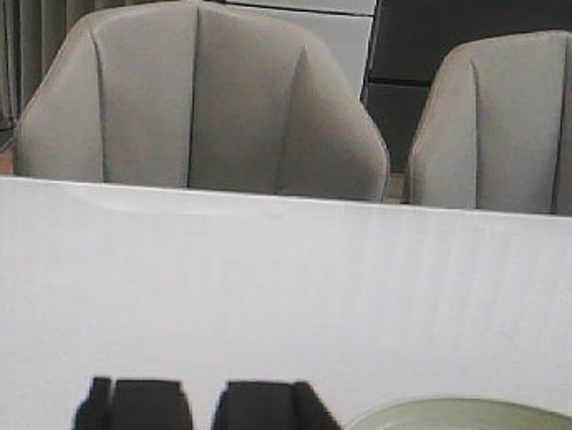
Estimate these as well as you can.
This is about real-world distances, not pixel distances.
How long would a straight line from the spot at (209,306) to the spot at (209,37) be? 63.8 cm
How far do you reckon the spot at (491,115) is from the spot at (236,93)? 36.1 cm
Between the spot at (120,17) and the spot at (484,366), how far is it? 76.8 cm
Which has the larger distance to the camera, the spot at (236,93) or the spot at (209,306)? the spot at (236,93)
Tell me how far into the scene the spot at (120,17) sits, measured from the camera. 113.0 cm
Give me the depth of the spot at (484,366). 57.2 cm
